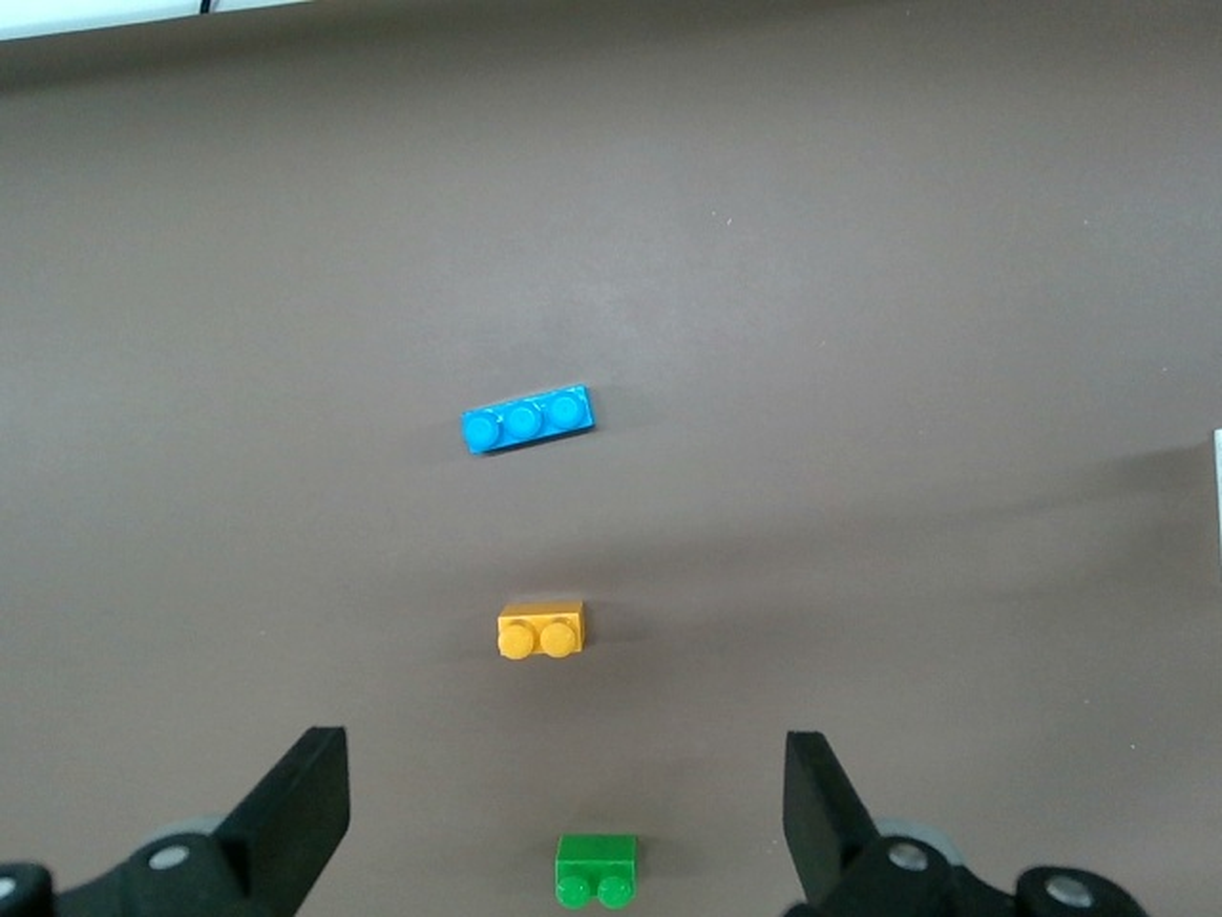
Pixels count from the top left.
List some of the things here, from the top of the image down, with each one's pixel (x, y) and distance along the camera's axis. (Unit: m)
blue toy brick: [560, 411], 0.541 m
green toy brick: [602, 868], 0.579 m

